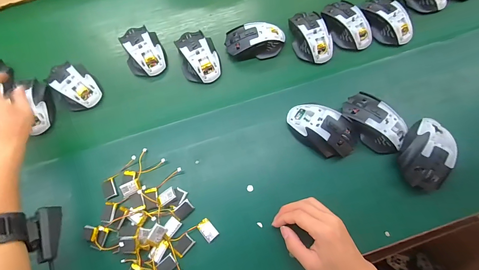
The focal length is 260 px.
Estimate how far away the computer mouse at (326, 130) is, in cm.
43.5
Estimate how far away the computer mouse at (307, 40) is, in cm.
50.8
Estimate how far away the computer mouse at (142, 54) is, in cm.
50.7
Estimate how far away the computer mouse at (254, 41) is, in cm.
50.5
